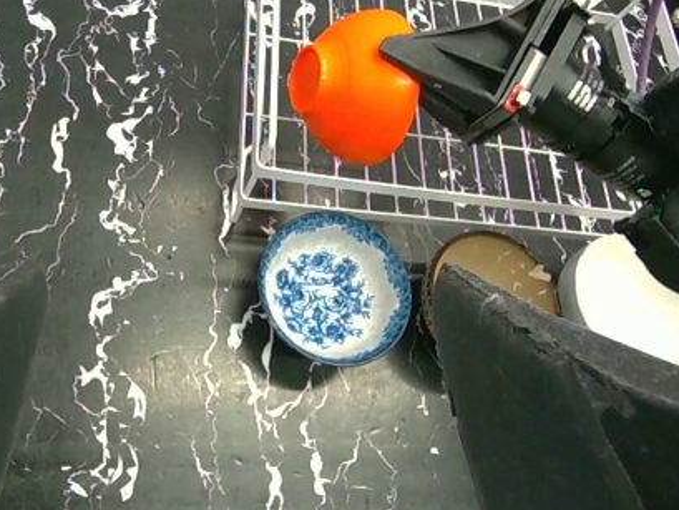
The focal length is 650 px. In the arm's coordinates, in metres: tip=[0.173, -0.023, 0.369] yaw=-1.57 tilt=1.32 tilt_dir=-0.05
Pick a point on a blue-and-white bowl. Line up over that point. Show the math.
Blue-and-white bowl: pixel (336, 293)
Where the gripper would land: (131, 422)
Offset right in the image ≈ 0.155 m
Offset up in the image ≈ 0.104 m
Image right, in the arm's axes = (cos(yaw), sin(yaw)) = (cos(-1.57), sin(-1.57)) = (0.001, -1.000)
Image up, in the arm's axes = (-sin(yaw), cos(yaw)) = (1.000, 0.001)
Move = offset right × image right + offset up × image up = 0.155 × (0.001, -1.000) + 0.104 × (1.000, 0.001) = (0.104, -0.155) m
Goal = tip + move = (0.173, -0.023) + (0.104, -0.155) = (0.277, -0.178) m
Distance to move = √(0.104² + (-0.155)²) = 0.187 m
Lined up already (within 0.02 m)? 0.187 ≥ 0.02, so no
